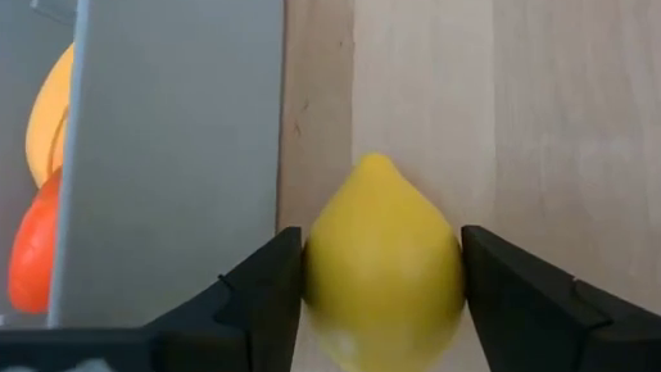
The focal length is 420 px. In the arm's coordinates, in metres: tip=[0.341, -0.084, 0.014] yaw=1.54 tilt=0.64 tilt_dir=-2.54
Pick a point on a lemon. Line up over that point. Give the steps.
Lemon: pixel (381, 268)
Going straight down, the gripper lands at: (382, 243)
Gap right in the image ≈ 0.006 m
Gap up in the image ≈ -0.005 m
Image right, in the arm's axes = (cos(yaw), sin(yaw)) = (cos(1.54), sin(1.54)) = (0.031, 1.000)
Image up, in the arm's axes = (-sin(yaw), cos(yaw)) = (-1.000, 0.031)
Move = gap right · image right + gap up · image up = 0.006 · (0.031, 1.000) + (-0.005) · (-1.000, 0.031) = (0.005, 0.006) m
New position = tip + move = (0.341, -0.084) + (0.005, 0.006) = (0.346, -0.078) m
Distance to move = √(0.005² + 0.006²) = 0.008 m
Already lined up (within 0.02 m)? 0.008 < 0.02, so yes
